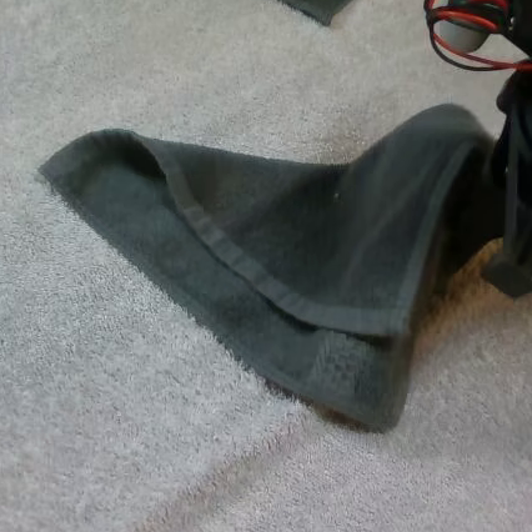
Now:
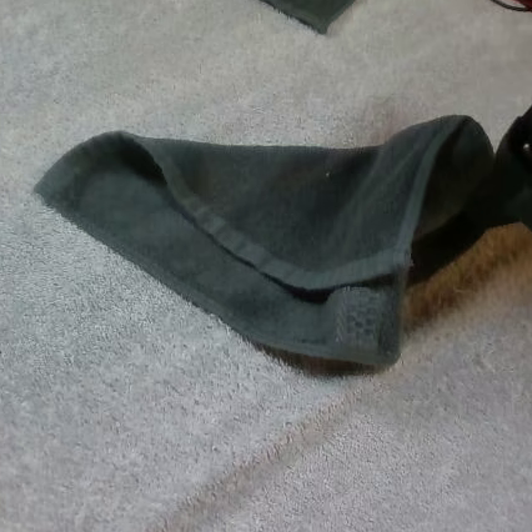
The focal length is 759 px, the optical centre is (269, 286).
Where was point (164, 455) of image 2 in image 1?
[165, 444]
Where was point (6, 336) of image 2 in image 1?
[9, 325]
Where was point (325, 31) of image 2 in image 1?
[329, 24]
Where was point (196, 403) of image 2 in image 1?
[197, 394]
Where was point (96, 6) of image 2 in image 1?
out of view
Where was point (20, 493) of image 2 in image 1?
[21, 481]
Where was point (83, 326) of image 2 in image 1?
[85, 316]
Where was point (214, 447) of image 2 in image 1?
[215, 437]
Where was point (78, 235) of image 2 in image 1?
[80, 225]
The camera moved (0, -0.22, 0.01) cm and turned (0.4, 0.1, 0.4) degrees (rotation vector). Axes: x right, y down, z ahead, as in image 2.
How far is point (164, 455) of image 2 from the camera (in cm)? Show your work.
Match in image 1: (165, 444)
Lens distortion: small
Without the rotation = (165, 444) rotated by (-0.4, -0.1, -0.4) degrees = (165, 450)
Parallax in y = 450 - 455 = -5 px, too small to triangulate
Depth ≈ 36.7 cm
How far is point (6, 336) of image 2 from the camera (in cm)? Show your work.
Match in image 1: (9, 325)
Lens distortion: small
Without the rotation = (9, 325) rotated by (-0.4, -0.1, -0.4) degrees = (8, 332)
Parallax in y = 332 - 336 = -4 px, too small to triangulate
Depth ≈ 38.7 cm
